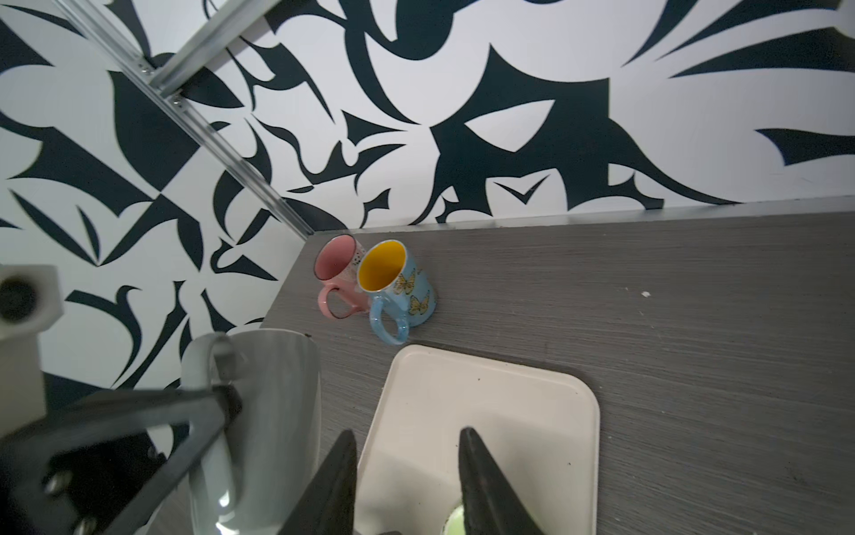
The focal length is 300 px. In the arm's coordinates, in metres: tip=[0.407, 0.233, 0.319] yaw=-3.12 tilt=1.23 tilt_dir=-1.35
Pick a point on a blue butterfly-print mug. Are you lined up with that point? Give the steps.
Blue butterfly-print mug: pixel (411, 305)
Where the gripper would land, going straight down: (558, 515)
Gap right in the image ≈ -0.129 m
Gap up in the image ≈ 0.230 m
Image right, in the arm's axes = (cos(yaw), sin(yaw)) = (cos(-3.12), sin(-3.12)) = (-1.000, -0.022)
Image up, in the arm's axes = (-sin(yaw), cos(yaw)) = (0.022, -1.000)
Move = gap right * image right + gap up * image up = -0.129 * (-1.000, -0.022) + 0.230 * (0.022, -1.000) = (0.134, -0.227) m
New position = tip + move = (0.407, 0.233) + (0.134, -0.227) = (0.541, 0.006) m
Distance to move = sqrt(0.134^2 + (-0.227)^2) = 0.264 m
Lined up (within 0.02 m)? 0.264 >= 0.02, so no
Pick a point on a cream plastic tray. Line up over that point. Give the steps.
Cream plastic tray: pixel (532, 411)
Where the gripper would land, going straight down: (558, 515)
Gap right in the image ≈ -0.001 m
Gap up in the image ≈ 0.090 m
Image right, in the arm's axes = (cos(yaw), sin(yaw)) = (cos(-3.12), sin(-3.12)) = (-1.000, -0.022)
Image up, in the arm's axes = (-sin(yaw), cos(yaw)) = (0.022, -1.000)
Move = gap right * image right + gap up * image up = -0.001 * (-1.000, -0.022) + 0.090 * (0.022, -1.000) = (0.003, -0.090) m
New position = tip + move = (0.407, 0.233) + (0.003, -0.090) = (0.410, 0.143) m
Distance to move = sqrt(0.003^2 + (-0.090)^2) = 0.090 m
Lined up before moving (within 0.02 m)? 0.090 >= 0.02, so no
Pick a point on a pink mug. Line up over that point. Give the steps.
Pink mug: pixel (331, 266)
Where the gripper would land, going straight down: (558, 515)
Gap right in the image ≈ -0.260 m
Gap up in the image ≈ 0.319 m
Image right, in the arm's axes = (cos(yaw), sin(yaw)) = (cos(-3.12), sin(-3.12)) = (-1.000, -0.022)
Image up, in the arm's axes = (-sin(yaw), cos(yaw)) = (0.022, -1.000)
Move = gap right * image right + gap up * image up = -0.260 * (-1.000, -0.022) + 0.319 * (0.022, -1.000) = (0.267, -0.313) m
New position = tip + move = (0.407, 0.233) + (0.267, -0.313) = (0.674, -0.080) m
Distance to move = sqrt(0.267^2 + (-0.313)^2) = 0.411 m
Lined up before moving (within 0.02 m)? 0.411 >= 0.02, so no
